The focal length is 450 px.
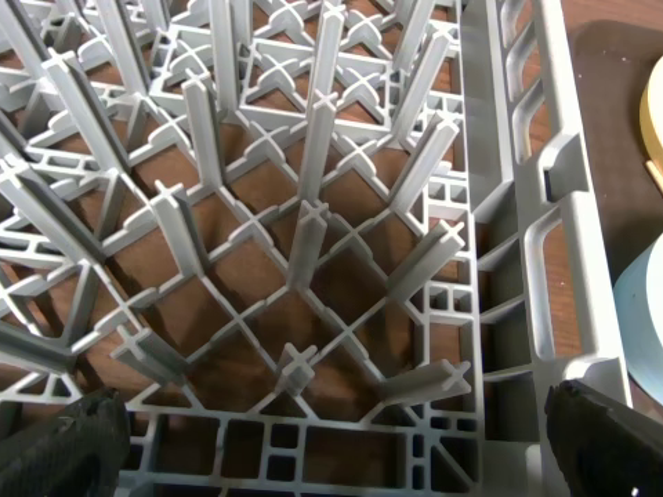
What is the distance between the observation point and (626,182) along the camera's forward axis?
0.31m

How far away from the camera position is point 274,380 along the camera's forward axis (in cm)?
23.1

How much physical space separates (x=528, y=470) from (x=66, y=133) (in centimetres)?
29.2

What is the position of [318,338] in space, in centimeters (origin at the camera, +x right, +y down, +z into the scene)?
(-0.7, 4.9, 24.2)

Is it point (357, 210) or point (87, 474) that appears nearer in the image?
point (87, 474)

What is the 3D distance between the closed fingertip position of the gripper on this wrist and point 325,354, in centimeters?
13.6

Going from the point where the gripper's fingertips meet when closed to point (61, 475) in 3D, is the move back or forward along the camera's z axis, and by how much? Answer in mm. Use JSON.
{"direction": "back", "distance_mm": 21}

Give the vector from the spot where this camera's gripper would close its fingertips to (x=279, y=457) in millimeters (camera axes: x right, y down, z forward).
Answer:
(-24, 66, 118)

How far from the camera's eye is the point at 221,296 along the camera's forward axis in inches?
9.38

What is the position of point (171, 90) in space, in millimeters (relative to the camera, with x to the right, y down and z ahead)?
(-101, -100, 283)

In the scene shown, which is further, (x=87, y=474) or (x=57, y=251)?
(x=57, y=251)

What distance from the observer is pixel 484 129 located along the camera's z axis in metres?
0.27

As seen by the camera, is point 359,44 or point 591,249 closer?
point 591,249

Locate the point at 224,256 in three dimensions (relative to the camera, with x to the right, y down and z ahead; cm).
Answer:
(-6.0, 0.4, 25.1)

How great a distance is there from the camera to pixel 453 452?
22.5 cm

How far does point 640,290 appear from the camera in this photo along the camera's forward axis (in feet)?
0.78

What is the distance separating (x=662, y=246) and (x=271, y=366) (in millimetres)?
220

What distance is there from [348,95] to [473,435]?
214 millimetres

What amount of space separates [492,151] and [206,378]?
0.20m

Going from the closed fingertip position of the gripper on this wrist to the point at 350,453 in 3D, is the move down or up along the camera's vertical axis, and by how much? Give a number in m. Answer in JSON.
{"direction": "down", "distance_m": 0.068}

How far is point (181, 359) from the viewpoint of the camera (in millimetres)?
209

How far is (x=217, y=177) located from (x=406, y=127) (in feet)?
0.39

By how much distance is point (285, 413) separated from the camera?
22.3 cm

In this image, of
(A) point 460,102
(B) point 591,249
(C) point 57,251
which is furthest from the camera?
(A) point 460,102

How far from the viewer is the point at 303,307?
0.25 meters

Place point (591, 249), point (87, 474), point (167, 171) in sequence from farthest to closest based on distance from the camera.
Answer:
1. point (167, 171)
2. point (591, 249)
3. point (87, 474)

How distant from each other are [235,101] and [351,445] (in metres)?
0.20
